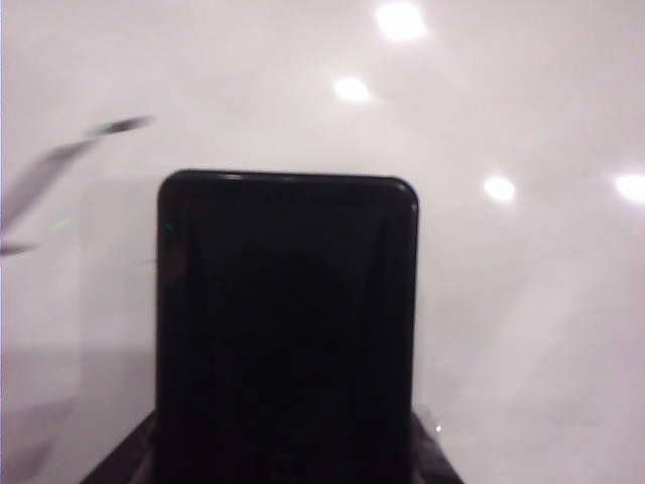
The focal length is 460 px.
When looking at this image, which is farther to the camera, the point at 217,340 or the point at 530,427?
the point at 530,427

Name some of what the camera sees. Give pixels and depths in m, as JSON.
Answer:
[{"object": "eraser", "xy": [287, 304], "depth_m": 0.092}, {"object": "whiteboard", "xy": [524, 304], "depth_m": 0.120}]

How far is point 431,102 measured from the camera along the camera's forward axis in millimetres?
112

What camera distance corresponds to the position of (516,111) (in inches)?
4.50

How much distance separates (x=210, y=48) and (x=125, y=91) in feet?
0.07

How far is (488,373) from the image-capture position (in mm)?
121

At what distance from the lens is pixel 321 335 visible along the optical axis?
9.2cm

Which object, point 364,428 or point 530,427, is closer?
point 364,428

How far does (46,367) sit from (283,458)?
0.217 ft

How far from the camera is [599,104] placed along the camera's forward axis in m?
0.12

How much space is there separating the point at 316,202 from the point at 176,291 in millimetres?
33

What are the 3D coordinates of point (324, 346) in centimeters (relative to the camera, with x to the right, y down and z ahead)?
(-0.1, 2.1, 9.2)

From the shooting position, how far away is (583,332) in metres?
0.12

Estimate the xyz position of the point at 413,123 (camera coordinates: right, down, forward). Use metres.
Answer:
(0.021, -0.029, 0.112)

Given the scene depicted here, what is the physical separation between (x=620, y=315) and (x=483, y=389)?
42 millimetres

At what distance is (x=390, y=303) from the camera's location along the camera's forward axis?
95 mm

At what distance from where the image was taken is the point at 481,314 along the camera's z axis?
11.9 centimetres
